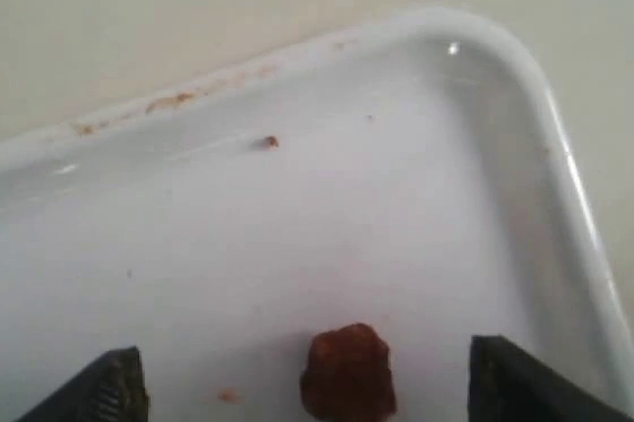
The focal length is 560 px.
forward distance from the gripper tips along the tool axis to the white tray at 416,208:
3.9 centimetres
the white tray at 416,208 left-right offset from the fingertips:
right 3.0 centimetres
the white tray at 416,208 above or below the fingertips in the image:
above
